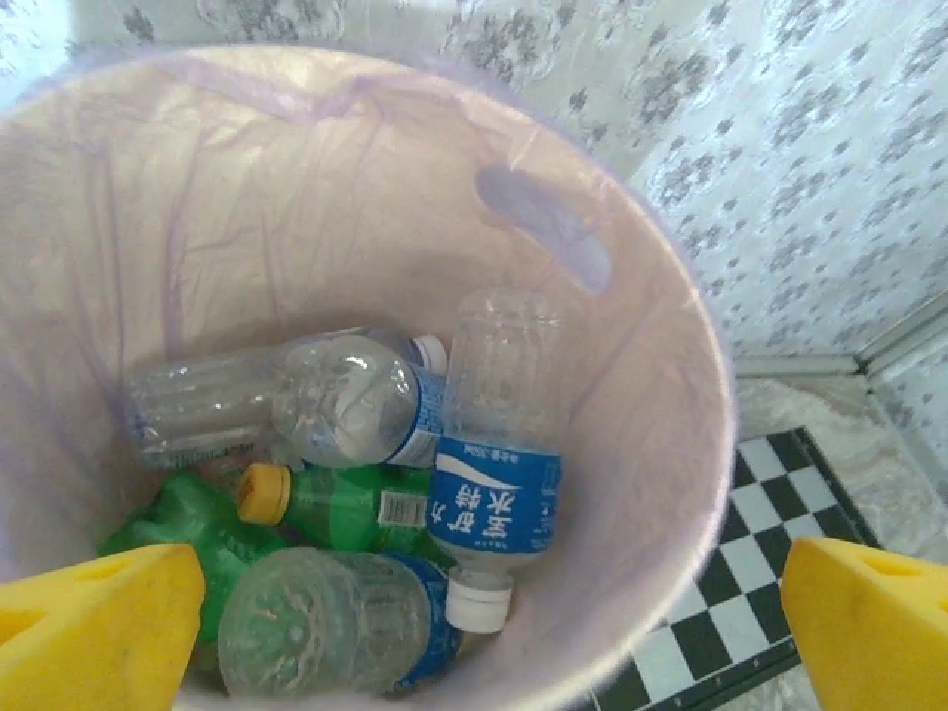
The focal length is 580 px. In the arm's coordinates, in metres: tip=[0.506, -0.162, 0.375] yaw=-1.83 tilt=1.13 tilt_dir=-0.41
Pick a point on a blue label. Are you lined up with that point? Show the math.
Blue label: at (495, 495)
Spot straight below the gripper: (350, 704)
Error right in the image ≈ 0.049 m
Error up in the image ≈ 0.081 m
Image right, in the arm's axes = (cos(yaw), sin(yaw)) = (cos(-1.83), sin(-1.83)) = (-0.256, -0.967)
Image up, in the arm's axes = (-sin(yaw), cos(yaw)) = (0.967, -0.256)
Move = error right × image right + error up × image up = 0.049 × (-0.256, -0.967) + 0.081 × (0.967, -0.256) = (0.066, -0.068) m
New position = tip + move = (0.506, -0.162) + (0.066, -0.068) = (0.572, -0.230) m
Length of the move = √(0.066² + (-0.068)²) = 0.095 m
Lined up (within 0.02 m)? 0.095 ≥ 0.02, so no
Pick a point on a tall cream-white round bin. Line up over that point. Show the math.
Tall cream-white round bin: at (205, 200)
Spot straight below the gripper: (350, 704)
Error right in the image ≈ -0.104 m
Error up in the image ≈ 0.197 m
Image right, in the arm's axes = (cos(yaw), sin(yaw)) = (cos(-1.83), sin(-1.83)) = (-0.256, -0.967)
Image up, in the arm's axes = (-sin(yaw), cos(yaw)) = (0.967, -0.256)
Move = error right × image right + error up × image up = -0.104 × (-0.256, -0.967) + 0.197 × (0.967, -0.256) = (0.217, 0.050) m
New position = tip + move = (0.506, -0.162) + (0.217, 0.050) = (0.723, -0.112) m
Length of the move = √(0.217² + 0.050²) = 0.223 m
Lined up already (within 0.02 m)? 0.223 ≥ 0.02, so no
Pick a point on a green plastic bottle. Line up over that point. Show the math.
Green plastic bottle: at (188, 511)
Spot straight below the gripper: (350, 704)
Error right in the image ≈ -0.083 m
Error up in the image ≈ 0.080 m
Image right, in the arm's axes = (cos(yaw), sin(yaw)) = (cos(-1.83), sin(-1.83)) = (-0.256, -0.967)
Image up, in the arm's axes = (-sin(yaw), cos(yaw)) = (0.967, -0.256)
Move = error right × image right + error up × image up = -0.083 × (-0.256, -0.967) + 0.080 × (0.967, -0.256) = (0.099, 0.060) m
New position = tip + move = (0.506, -0.162) + (0.099, 0.060) = (0.605, -0.102) m
Length of the move = √(0.099² + 0.060²) = 0.116 m
Lined up already (within 0.02 m)? 0.116 ≥ 0.02, so no
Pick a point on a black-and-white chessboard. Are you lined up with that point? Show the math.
Black-and-white chessboard: at (722, 643)
Spot straight below the gripper: (350, 704)
Error right in the image ≈ 0.289 m
Error up in the image ≈ 0.068 m
Image right, in the arm's axes = (cos(yaw), sin(yaw)) = (cos(-1.83), sin(-1.83)) = (-0.256, -0.967)
Image up, in the arm's axes = (-sin(yaw), cos(yaw)) = (0.967, -0.256)
Move = error right × image right + error up × image up = 0.289 × (-0.256, -0.967) + 0.068 × (0.967, -0.256) = (-0.008, -0.297) m
New position = tip + move = (0.506, -0.162) + (-0.008, -0.297) = (0.498, -0.459) m
Length of the move = √((-0.008)² + (-0.297)²) = 0.297 m
Lined up (within 0.02 m)? 0.297 ≥ 0.02, so no
